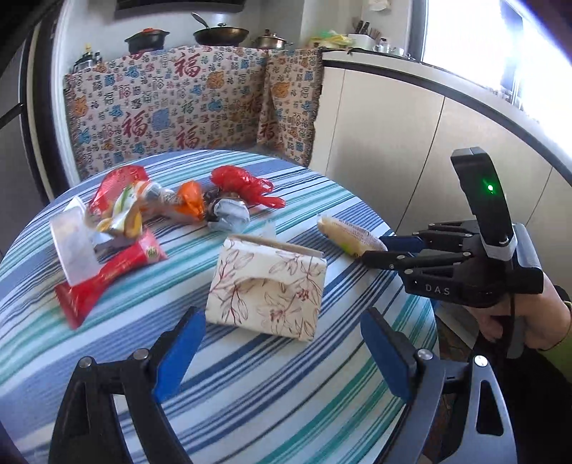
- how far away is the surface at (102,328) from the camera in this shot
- 136 millimetres
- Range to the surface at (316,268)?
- 153 millimetres
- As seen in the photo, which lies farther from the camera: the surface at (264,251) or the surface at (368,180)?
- the surface at (368,180)
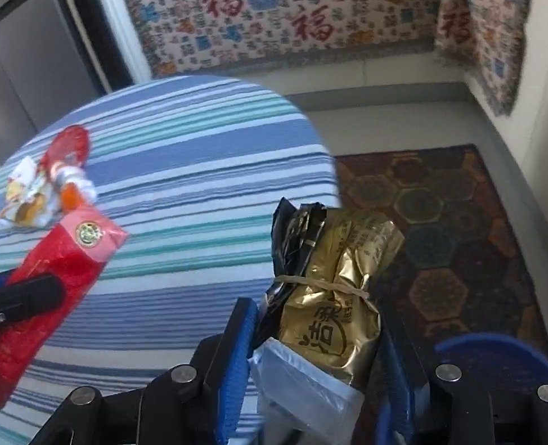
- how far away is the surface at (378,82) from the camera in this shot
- 1046 millimetres
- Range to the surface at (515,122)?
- 682 millimetres
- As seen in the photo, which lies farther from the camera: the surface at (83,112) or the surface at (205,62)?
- the surface at (205,62)
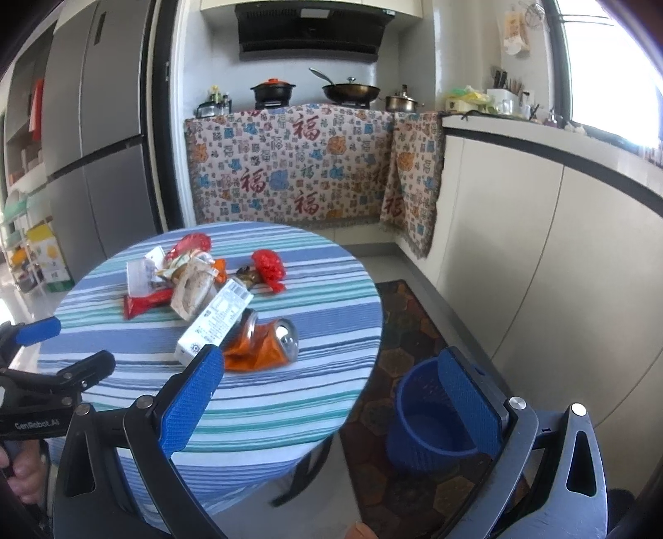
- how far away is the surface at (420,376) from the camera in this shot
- 536 millimetres
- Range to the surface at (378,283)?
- 1228 millimetres
